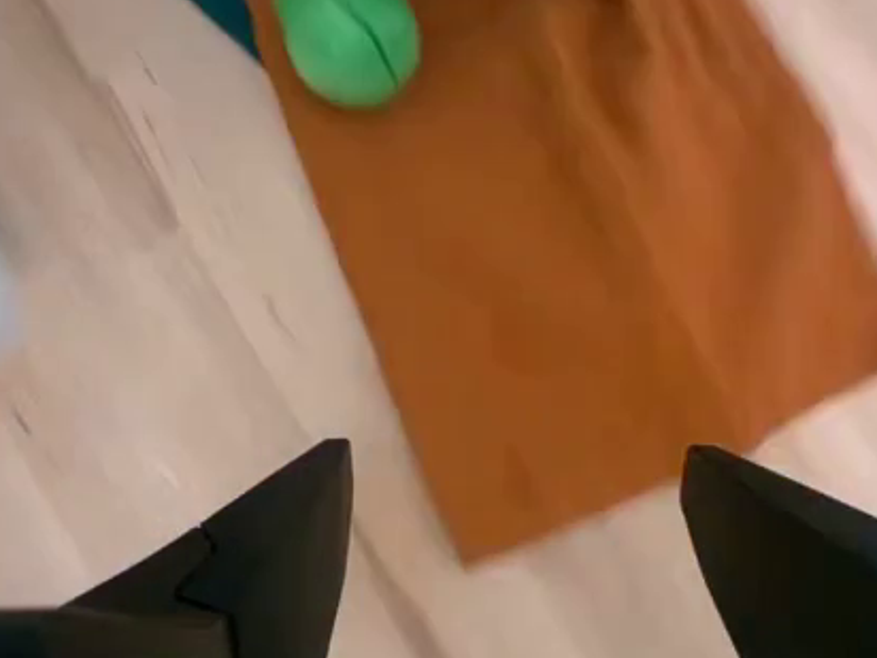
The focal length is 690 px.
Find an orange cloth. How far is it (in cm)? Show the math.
Location: (622, 292)
Opposite edges: (345, 269), (797, 91)
Size in the image = √((797 − 345)² + (269 − 91)²) = 486 px
Physical size ≈ 21.8 cm
Distance from the camera = focal length × physical size / size in the image = 690 × 21.8 / 486 = 31.0 cm
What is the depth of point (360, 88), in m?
0.264
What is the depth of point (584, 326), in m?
0.282
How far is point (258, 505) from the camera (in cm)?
8.1
